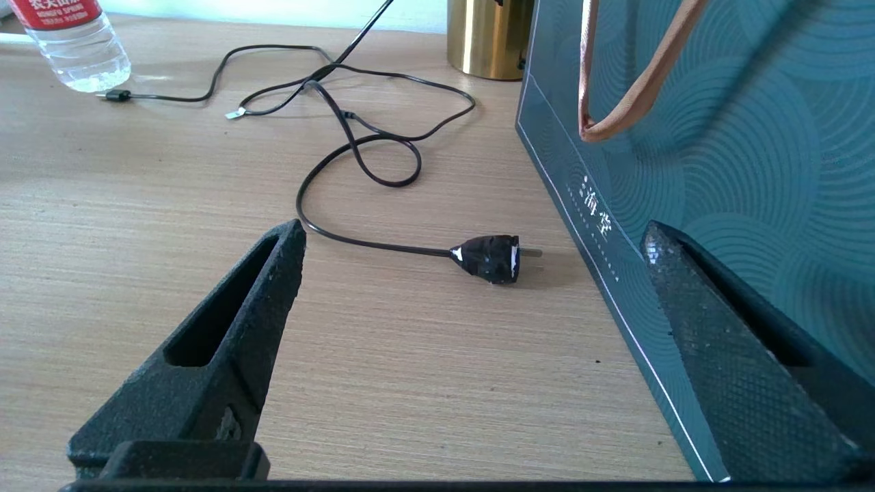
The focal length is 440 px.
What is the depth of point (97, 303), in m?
0.278
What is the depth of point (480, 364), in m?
0.249
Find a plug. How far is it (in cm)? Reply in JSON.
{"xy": [487, 255], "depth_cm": 28.3}
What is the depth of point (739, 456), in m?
0.081
